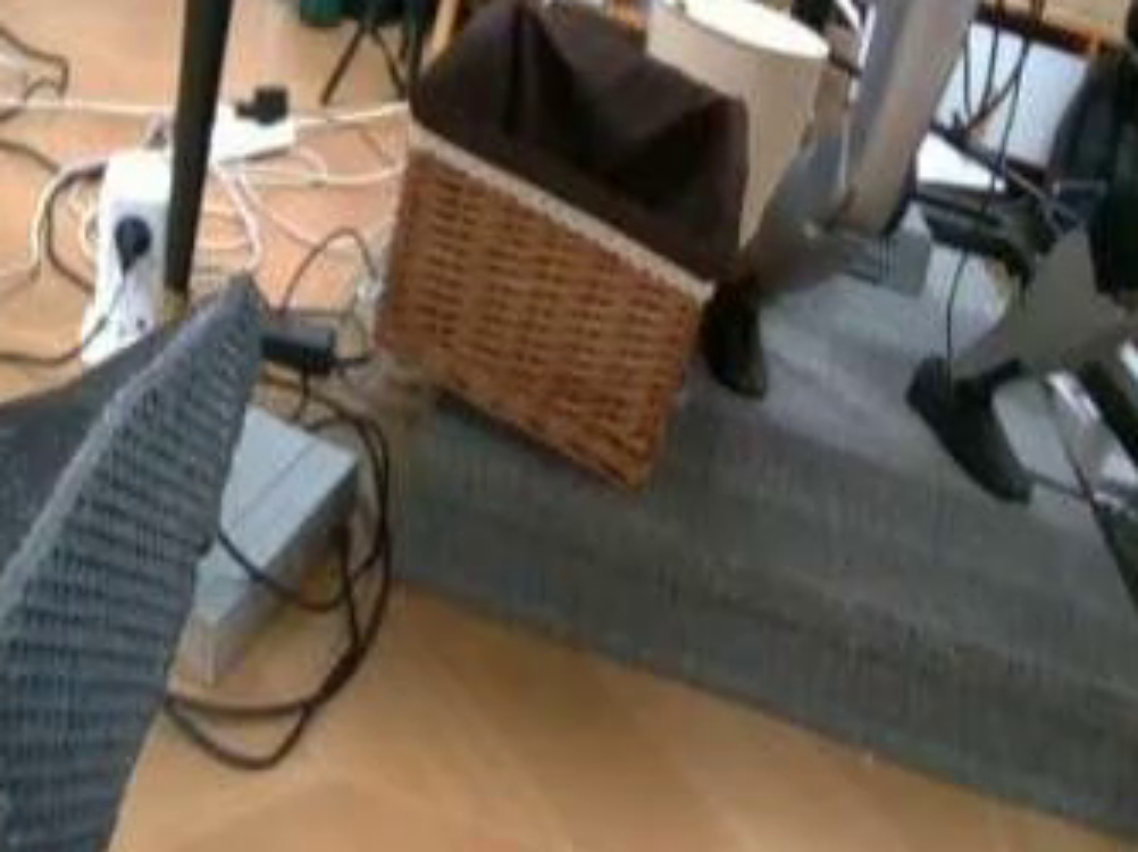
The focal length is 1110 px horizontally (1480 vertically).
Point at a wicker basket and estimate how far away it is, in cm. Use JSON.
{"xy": [546, 318], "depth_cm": 105.4}
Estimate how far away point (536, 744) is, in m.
0.970
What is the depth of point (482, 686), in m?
1.006
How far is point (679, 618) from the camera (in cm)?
105.9
